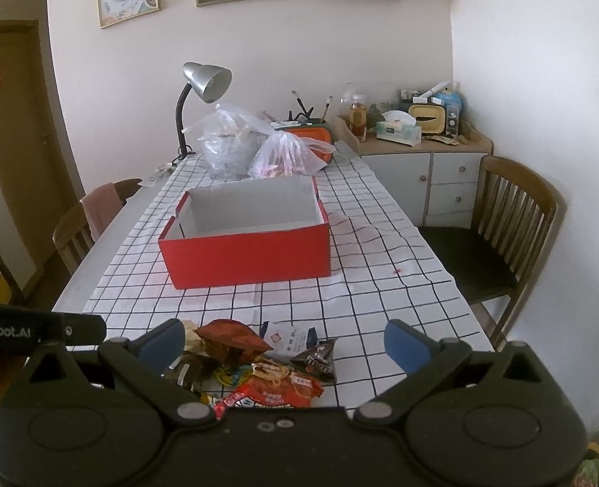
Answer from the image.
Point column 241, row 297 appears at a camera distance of 49.1 centimeters.
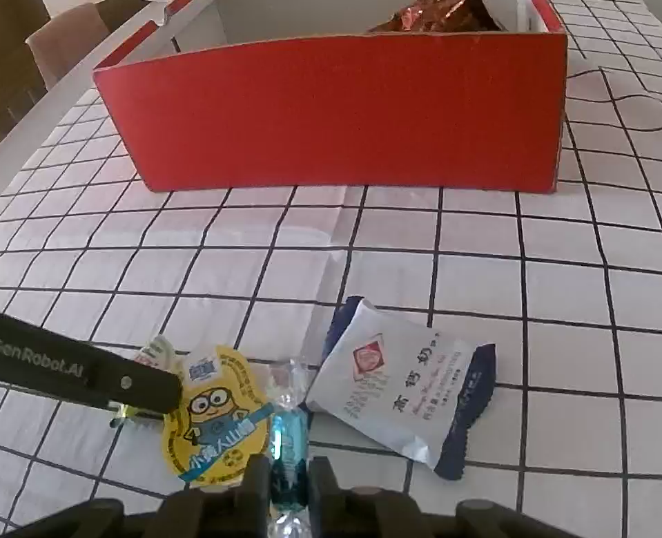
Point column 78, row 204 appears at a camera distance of 37.0 centimeters.
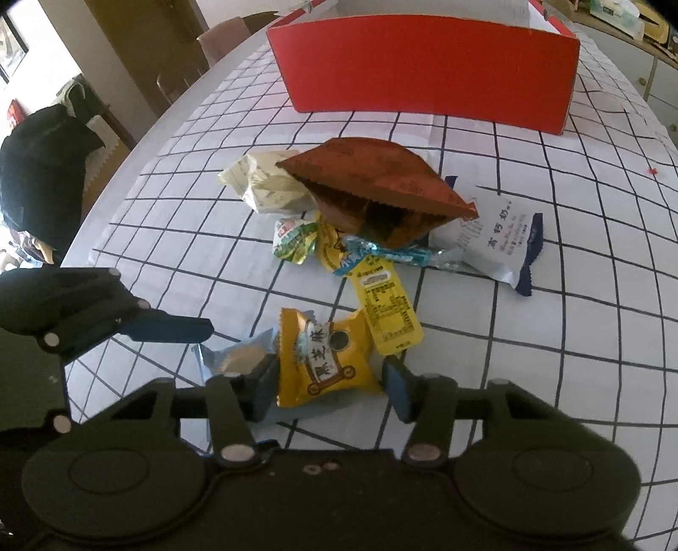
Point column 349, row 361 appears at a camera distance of 14.0 centimeters.
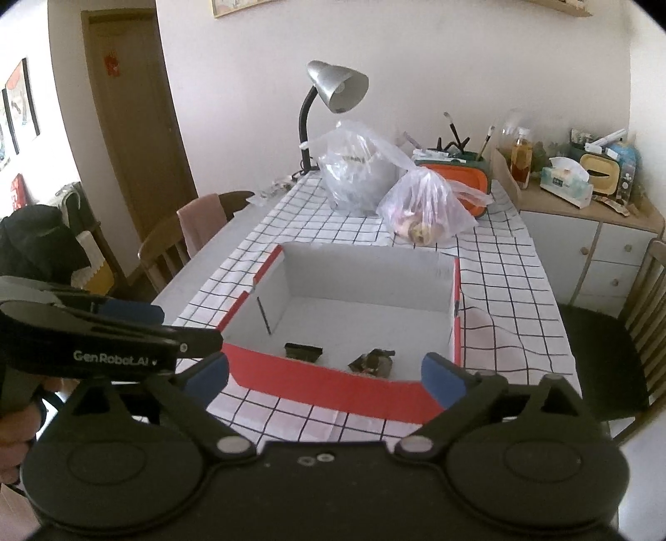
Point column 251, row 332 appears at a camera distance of 41.9 centimeters.
